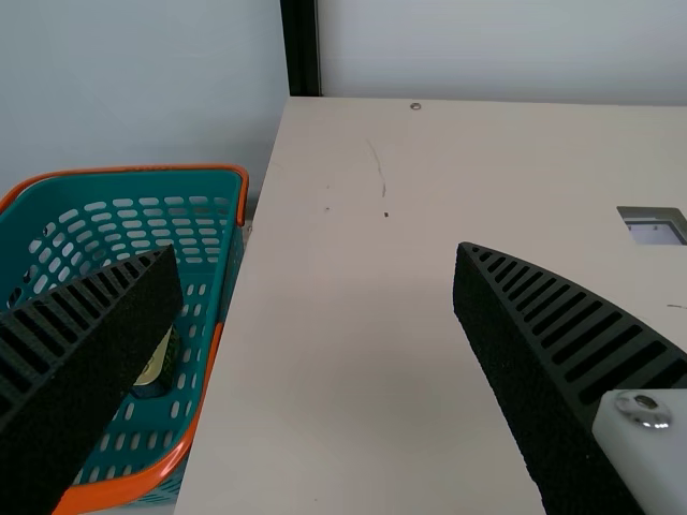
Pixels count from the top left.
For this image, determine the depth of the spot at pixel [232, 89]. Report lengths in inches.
about 23.5 in
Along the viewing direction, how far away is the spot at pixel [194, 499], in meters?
about 0.254 m
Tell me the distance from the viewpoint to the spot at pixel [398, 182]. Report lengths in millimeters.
about 442 mm
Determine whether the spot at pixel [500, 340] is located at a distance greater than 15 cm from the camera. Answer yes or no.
no
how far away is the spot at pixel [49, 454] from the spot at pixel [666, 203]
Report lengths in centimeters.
about 52.1 cm
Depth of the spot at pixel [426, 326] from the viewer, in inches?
about 13.0 in
